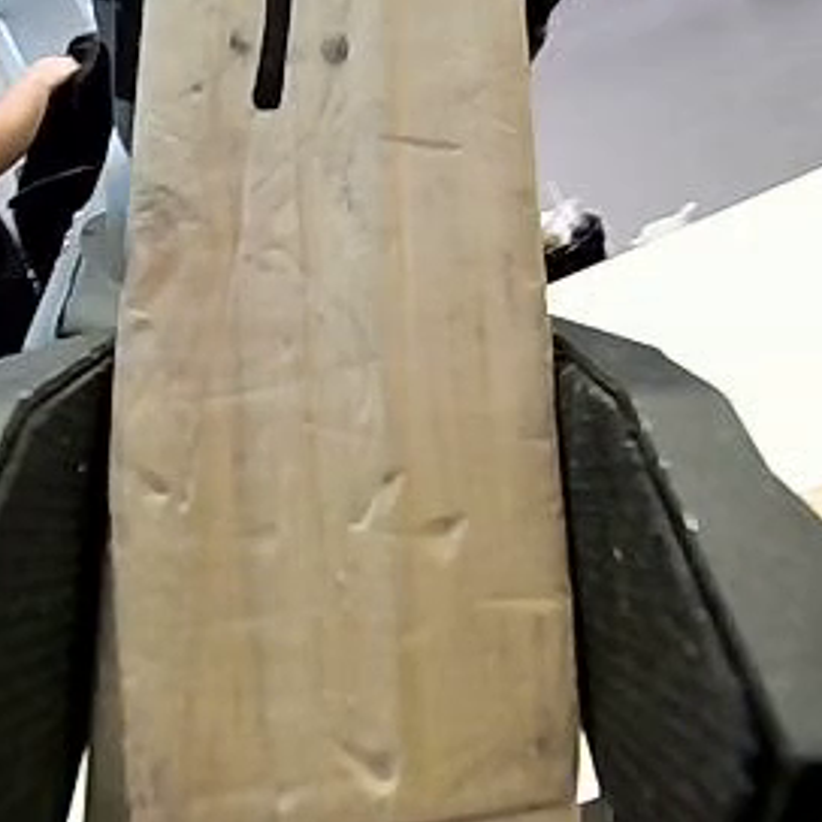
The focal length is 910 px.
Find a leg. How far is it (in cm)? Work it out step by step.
Position in the image: (352, 288)
Opposite edges: (128, 253), (542, 253)
Size in pixels = 542 - 128 = 414 px
Actual size ≈ 3.6 cm
Distance = focal length · actual size / size in pixels = 910 · 3.6 / 414 = 7.9 cm
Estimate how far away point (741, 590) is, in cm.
5.6
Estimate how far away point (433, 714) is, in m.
0.071
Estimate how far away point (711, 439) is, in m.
0.065
